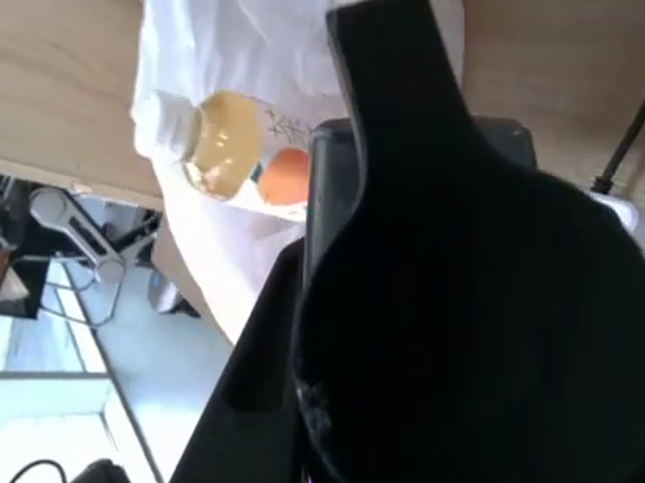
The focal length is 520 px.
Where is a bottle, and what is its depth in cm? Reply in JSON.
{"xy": [245, 159], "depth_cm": 30.9}
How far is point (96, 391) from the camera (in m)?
2.541
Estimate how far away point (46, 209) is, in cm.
157.6
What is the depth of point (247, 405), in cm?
8.5
